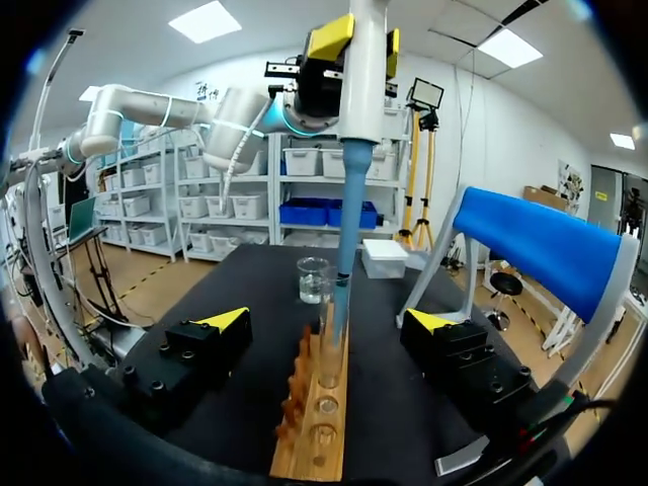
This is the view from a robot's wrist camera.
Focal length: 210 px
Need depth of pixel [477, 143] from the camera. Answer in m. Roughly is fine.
About 2.01 m
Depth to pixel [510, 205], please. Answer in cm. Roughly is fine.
About 17 cm
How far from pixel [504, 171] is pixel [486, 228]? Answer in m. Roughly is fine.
About 3.01 m
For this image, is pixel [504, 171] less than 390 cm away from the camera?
Yes
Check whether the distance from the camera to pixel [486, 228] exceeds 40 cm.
No
